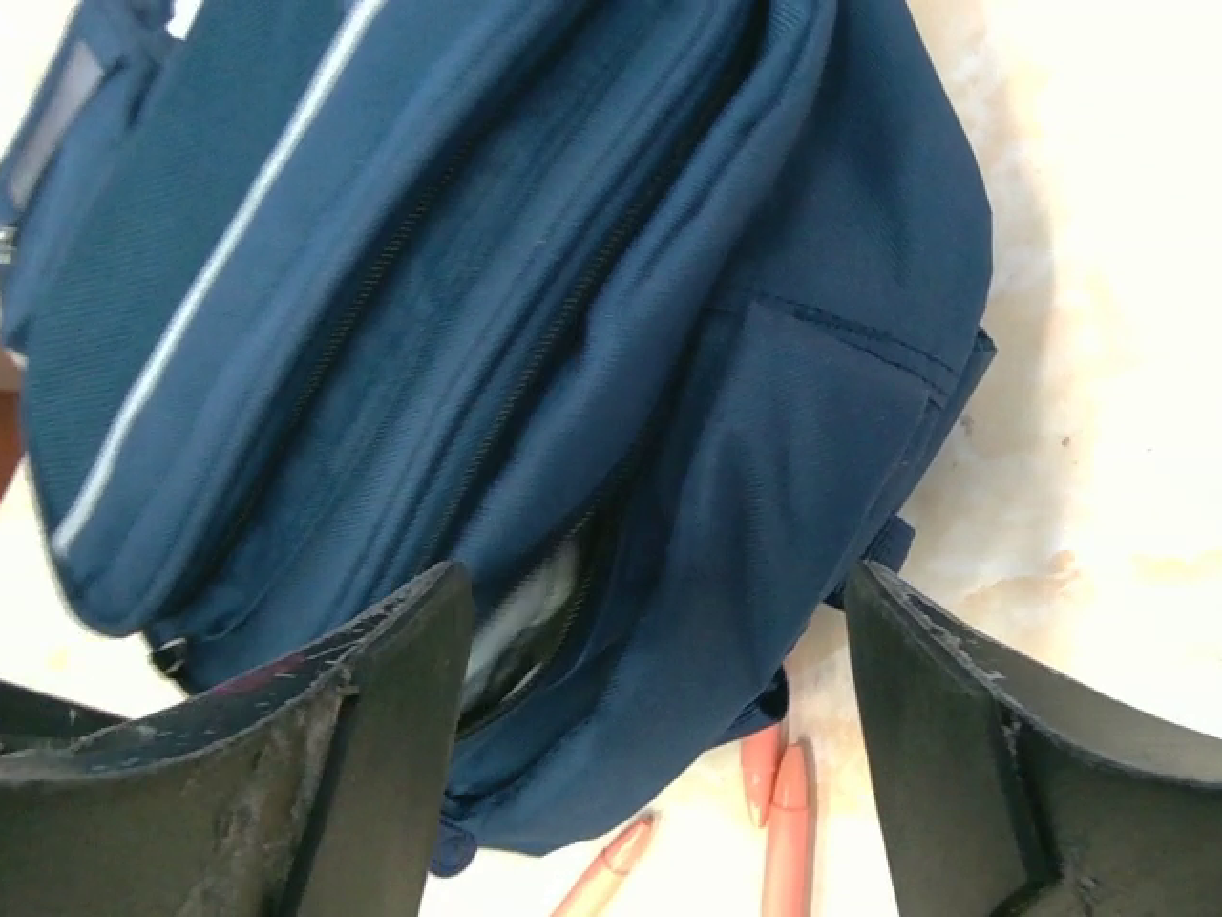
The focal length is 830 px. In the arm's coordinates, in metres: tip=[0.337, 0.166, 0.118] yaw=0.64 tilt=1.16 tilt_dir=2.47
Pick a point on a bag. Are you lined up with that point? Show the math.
Bag: pixel (493, 281)
Going straight down, the gripper lands at: (705, 584)
Error right in the image: about -0.030 m
Error up in the image: about 0.057 m
Image right, in the arm's axes = (cos(yaw), sin(yaw)) = (cos(0.64), sin(0.64)) = (0.802, 0.597)
Image up, in the arm's axes = (-sin(yaw), cos(yaw)) = (-0.597, 0.802)
Move = error right * image right + error up * image up = -0.030 * (0.802, 0.597) + 0.057 * (-0.597, 0.802) = (-0.058, 0.028) m
New position = tip + move = (0.337, 0.166) + (-0.058, 0.028) = (0.279, 0.194) m
Length of the move = sqrt((-0.058)^2 + 0.028^2) = 0.064 m
Lined up (within 0.02 m)? 0.064 >= 0.02, so no
